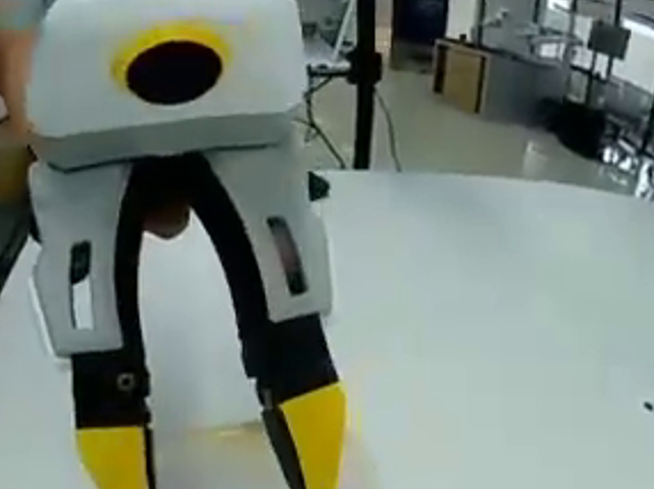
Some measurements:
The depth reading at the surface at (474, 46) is 4.65 meters.
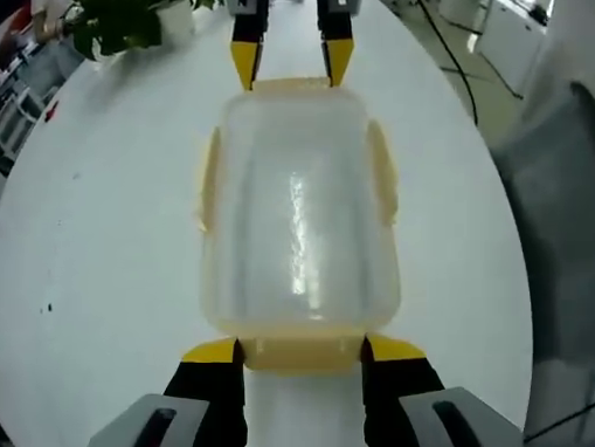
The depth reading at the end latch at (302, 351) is 0.10 meters.
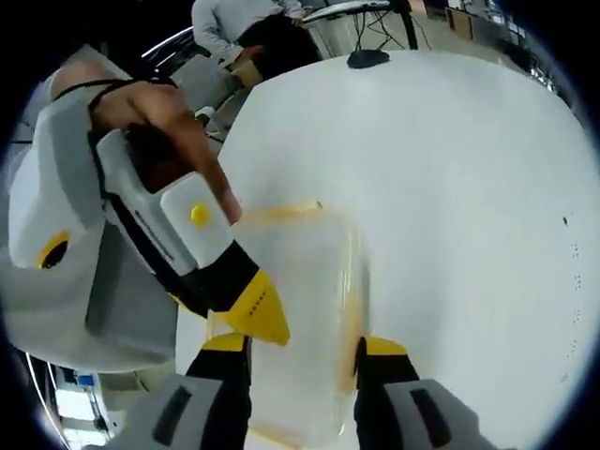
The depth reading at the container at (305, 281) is 0.20 meters.
